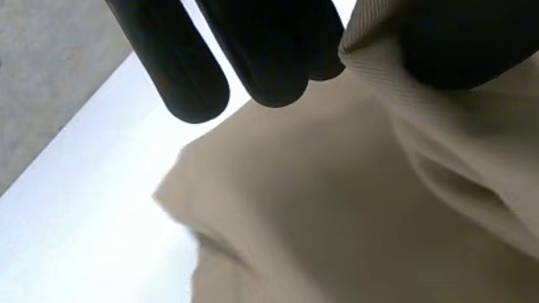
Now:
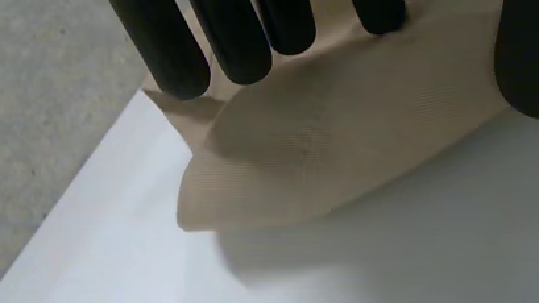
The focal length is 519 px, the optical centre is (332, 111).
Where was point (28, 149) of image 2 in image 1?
[54, 76]
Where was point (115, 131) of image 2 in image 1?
[122, 72]
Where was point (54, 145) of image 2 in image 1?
[74, 76]
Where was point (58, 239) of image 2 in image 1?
[75, 150]
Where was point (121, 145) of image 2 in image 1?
[127, 88]
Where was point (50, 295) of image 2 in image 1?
[72, 191]
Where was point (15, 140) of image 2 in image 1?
[45, 68]
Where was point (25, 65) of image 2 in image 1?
[58, 12]
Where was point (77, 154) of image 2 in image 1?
[90, 85]
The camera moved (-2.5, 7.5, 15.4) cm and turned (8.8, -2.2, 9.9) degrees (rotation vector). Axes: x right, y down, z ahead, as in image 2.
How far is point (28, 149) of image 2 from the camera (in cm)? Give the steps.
Match in image 1: (54, 76)
Lens distortion: small
With the camera's turn undone = (54, 76) rotated by (-8.8, 2.2, -9.9) degrees = (82, 202)
Disparity in x = 82 − 28 = 54 px
Pixels from centre = 82 − 332 = -250 px
Depth = (focal length × move right − pixels from centre × move ahead) ÷ disparity = (519 × (-2.5) − (-250) × 15.4) ÷ 54 = (-1297.5 − (-3850)) ÷ 54 = 2552.5 ÷ 54 = 47.3 cm
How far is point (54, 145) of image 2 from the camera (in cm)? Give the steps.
Match in image 1: (74, 76)
Lens distortion: small
With the camera's turn undone = (74, 76) rotated by (-8.8, 2.2, -9.9) degrees = (101, 198)
Disparity in y = 198 − 145 = 53 px
Pixels from centre = 198 − 111 = 87 px
Depth = (focal length × move down − pixels from centre × move ahead) ÷ disparity = (519 × 7.5 − 87 × 15.4) ÷ 53 = (3892.5 − 1339.8) ÷ 53 = 2552.7 ÷ 53 = 48.2 cm
